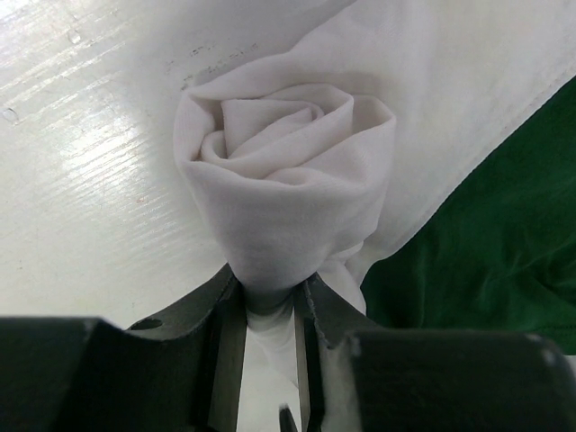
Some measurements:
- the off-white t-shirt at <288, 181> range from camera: 10.7 centimeters.
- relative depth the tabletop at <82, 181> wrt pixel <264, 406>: -17.3 centimeters.
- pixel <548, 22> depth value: 11.5 centimeters.
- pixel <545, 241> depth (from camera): 19.4 centimeters.
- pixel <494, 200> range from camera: 16.3 centimeters.
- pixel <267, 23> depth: 10.1 centimeters.
